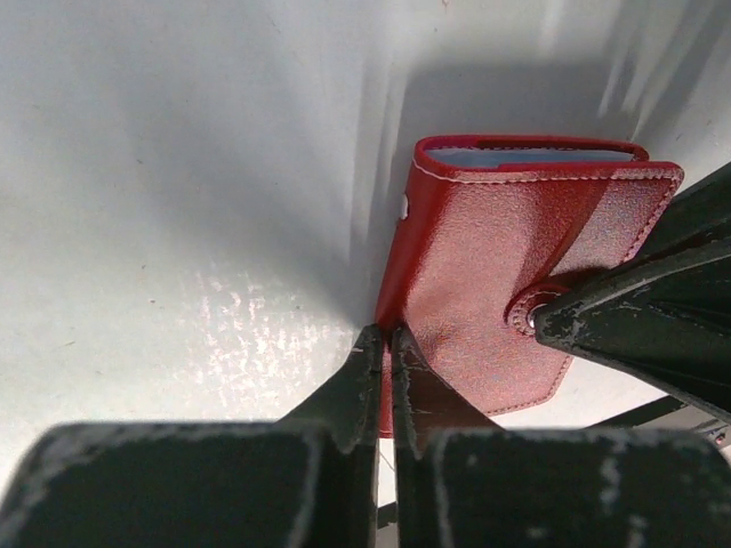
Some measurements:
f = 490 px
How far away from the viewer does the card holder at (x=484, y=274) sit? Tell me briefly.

Looking through the camera, the card holder at (x=484, y=274) is about 0.136 m away.

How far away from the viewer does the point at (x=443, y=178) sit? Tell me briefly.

Looking through the camera, the point at (x=443, y=178) is about 0.107 m away.

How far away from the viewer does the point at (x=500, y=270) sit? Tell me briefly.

Looking through the camera, the point at (x=500, y=270) is about 0.136 m away.

